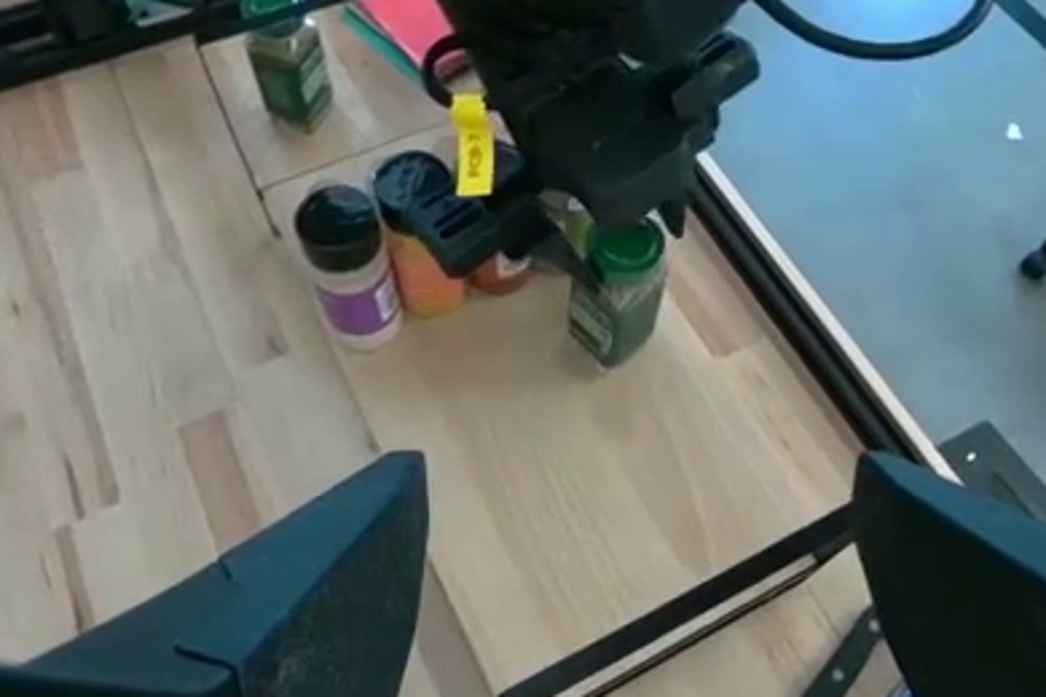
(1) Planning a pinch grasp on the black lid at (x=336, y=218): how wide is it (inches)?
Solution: approximately 1.7 in
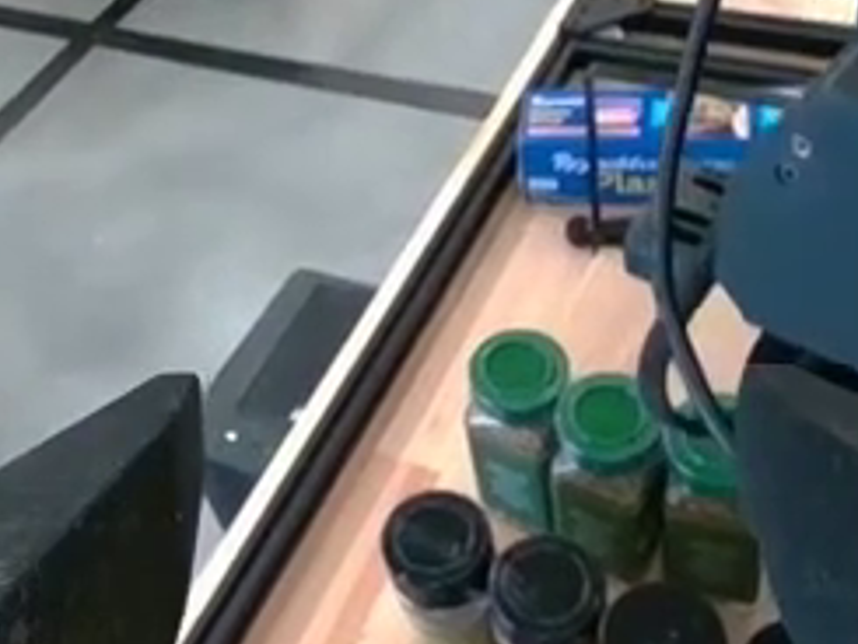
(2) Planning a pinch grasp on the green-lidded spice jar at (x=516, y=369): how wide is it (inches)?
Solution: approximately 1.5 in
